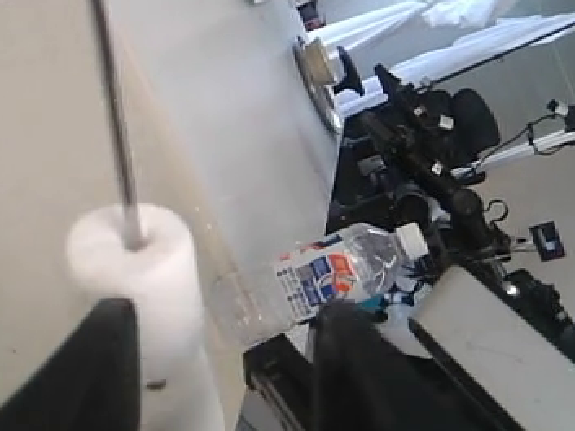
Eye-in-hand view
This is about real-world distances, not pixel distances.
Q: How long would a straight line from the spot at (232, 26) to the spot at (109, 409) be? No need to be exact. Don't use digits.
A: One hundred twenty-seven centimetres
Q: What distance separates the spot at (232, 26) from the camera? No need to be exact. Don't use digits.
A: One hundred thirty-two centimetres
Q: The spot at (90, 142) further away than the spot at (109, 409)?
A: Yes
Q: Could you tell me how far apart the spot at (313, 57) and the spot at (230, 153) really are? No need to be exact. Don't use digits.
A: Ninety-eight centimetres
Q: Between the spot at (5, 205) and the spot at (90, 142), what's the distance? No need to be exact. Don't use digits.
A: Sixteen centimetres
